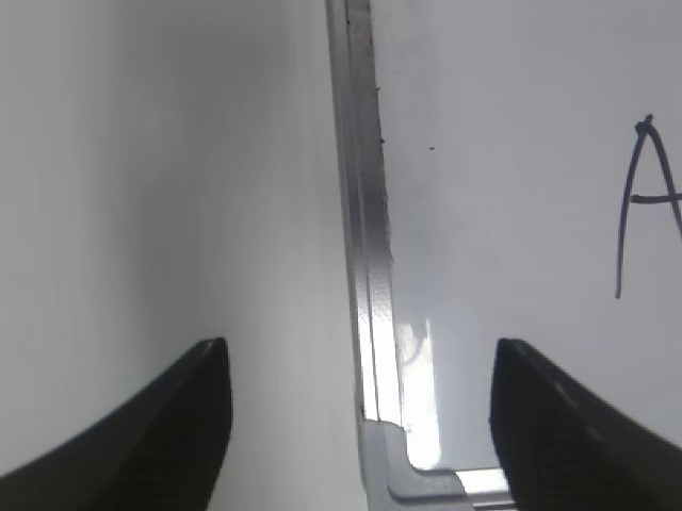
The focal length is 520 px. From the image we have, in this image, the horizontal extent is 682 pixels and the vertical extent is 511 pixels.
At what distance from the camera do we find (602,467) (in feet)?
0.233

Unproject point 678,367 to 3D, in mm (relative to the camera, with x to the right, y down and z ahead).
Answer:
(154, 59, 241)

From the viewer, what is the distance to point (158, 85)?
235 millimetres

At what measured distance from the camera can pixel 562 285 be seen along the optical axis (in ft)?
0.784

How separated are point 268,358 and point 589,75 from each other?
0.634 ft

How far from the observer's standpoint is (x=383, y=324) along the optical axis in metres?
0.237

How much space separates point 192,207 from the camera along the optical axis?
0.778 feet

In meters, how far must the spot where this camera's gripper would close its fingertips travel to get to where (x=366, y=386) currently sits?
0.123

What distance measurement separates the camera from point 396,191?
0.776 feet

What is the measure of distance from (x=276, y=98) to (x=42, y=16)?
0.358 ft

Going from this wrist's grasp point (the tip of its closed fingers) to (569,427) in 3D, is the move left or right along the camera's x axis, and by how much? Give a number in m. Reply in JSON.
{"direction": "right", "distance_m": 0.033}

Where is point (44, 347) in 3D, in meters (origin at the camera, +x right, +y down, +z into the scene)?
(-0.134, 0.049, 0.238)

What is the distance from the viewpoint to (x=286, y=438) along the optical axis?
242 mm

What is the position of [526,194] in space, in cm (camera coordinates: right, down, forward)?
(8.4, -2.0, 23.7)

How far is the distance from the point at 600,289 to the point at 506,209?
0.056 meters

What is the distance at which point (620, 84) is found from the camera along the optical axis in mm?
237

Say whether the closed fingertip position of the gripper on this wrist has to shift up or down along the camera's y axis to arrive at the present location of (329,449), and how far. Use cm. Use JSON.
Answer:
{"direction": "down", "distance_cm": 6.6}

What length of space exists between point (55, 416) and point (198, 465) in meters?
0.177

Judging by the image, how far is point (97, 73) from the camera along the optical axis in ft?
0.770

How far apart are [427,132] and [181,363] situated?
0.545 feet

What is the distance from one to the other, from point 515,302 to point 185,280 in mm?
150

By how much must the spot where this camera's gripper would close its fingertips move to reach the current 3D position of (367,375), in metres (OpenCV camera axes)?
(0.009, 0.030, 0.117)
